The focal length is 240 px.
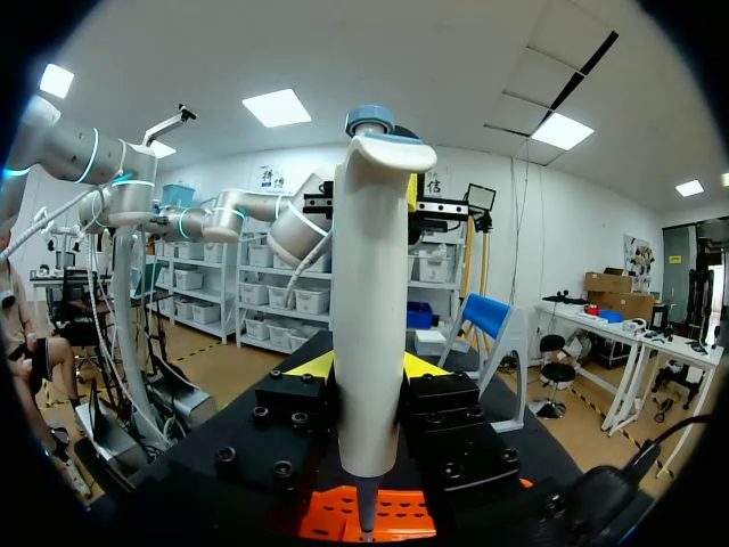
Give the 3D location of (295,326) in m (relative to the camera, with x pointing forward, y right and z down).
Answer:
(2.538, -0.824, 0.674)

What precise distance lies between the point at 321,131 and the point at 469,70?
1.874m

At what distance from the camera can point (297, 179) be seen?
288.7 centimetres

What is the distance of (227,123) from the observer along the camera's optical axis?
7.107 feet

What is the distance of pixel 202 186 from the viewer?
310.5 centimetres

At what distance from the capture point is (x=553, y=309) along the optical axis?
1.903 metres

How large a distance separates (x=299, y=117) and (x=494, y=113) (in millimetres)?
2042

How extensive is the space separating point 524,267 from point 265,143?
3.773 m

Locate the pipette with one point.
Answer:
[370,308]

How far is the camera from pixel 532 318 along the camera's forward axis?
2509 millimetres

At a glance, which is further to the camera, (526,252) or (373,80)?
(526,252)

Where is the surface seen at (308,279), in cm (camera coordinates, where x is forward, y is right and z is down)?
(280.1, -73.0, 16.4)

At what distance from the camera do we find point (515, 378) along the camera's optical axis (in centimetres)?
200.1

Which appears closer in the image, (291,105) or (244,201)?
(244,201)

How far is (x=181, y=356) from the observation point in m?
1.793

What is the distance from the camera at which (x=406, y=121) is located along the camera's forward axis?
2244 millimetres

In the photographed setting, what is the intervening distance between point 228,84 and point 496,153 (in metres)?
3.169

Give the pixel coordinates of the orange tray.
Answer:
(401, 520)

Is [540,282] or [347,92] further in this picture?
[540,282]
